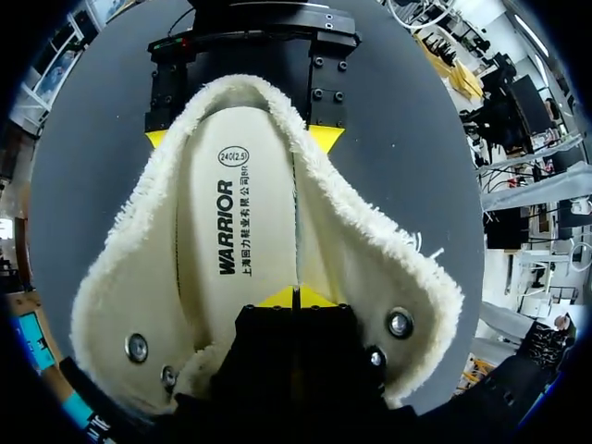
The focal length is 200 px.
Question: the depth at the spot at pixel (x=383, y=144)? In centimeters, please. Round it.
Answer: 15 cm

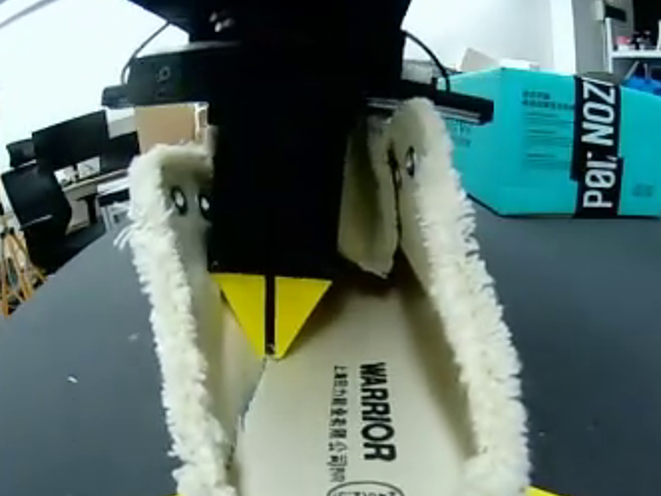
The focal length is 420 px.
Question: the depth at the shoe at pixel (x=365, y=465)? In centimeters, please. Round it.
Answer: 9 cm

